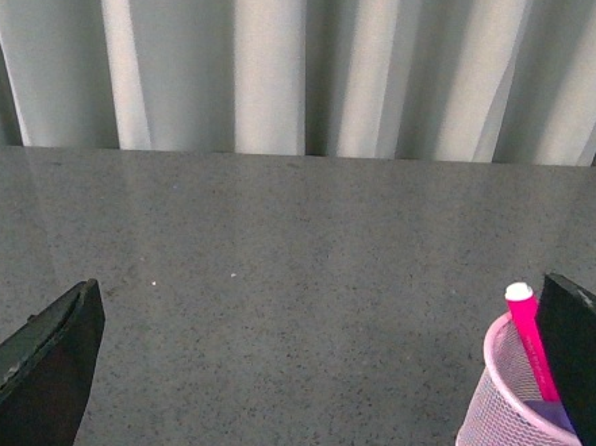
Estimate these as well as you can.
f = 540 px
distance gripper fingertips→the pink pen? Tell me briefly. Distance from the fingertips to the pink pen: 21.2 cm.
